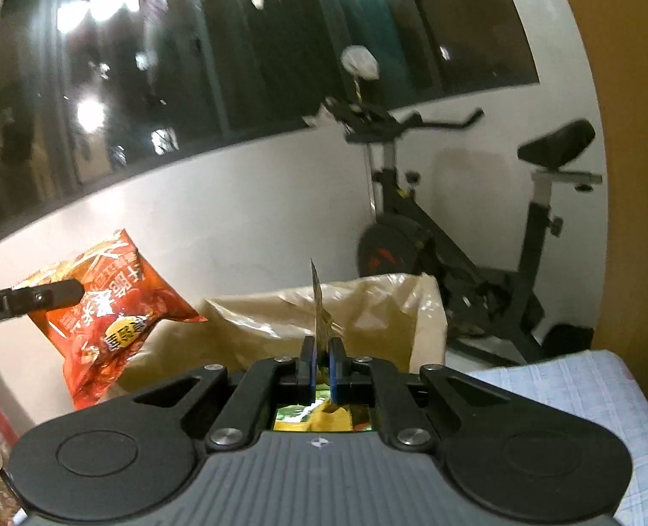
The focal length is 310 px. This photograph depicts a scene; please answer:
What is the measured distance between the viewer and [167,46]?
104.1 cm

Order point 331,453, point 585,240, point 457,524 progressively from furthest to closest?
point 585,240 → point 331,453 → point 457,524

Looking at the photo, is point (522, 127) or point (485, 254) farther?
point (485, 254)

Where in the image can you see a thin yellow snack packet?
(318, 304)

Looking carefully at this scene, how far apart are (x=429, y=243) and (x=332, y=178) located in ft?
1.94

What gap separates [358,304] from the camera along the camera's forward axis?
12.05 inches

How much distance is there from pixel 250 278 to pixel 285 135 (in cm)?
64.2

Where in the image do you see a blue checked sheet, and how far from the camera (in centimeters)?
(570, 393), 31.6 centimeters

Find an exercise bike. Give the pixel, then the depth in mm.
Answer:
(442, 245), 1022 mm

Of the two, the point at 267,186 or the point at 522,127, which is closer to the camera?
the point at 522,127

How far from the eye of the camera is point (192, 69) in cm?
112.3

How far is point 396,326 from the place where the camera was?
28.5cm

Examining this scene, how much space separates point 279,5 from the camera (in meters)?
1.25

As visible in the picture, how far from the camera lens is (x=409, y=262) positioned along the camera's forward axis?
1142 mm

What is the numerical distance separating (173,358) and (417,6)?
5.034 ft

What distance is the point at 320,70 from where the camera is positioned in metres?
1.42

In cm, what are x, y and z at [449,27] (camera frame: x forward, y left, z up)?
(95.1, -51.0, 95.1)

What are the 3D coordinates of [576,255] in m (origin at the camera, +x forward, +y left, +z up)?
(0.818, -0.843, 0.029)

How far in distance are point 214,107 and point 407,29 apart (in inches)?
37.10

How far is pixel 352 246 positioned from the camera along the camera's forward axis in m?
1.56

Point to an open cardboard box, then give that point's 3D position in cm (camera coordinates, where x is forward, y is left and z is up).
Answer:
(386, 312), at (29.2, -5.9, -4.6)
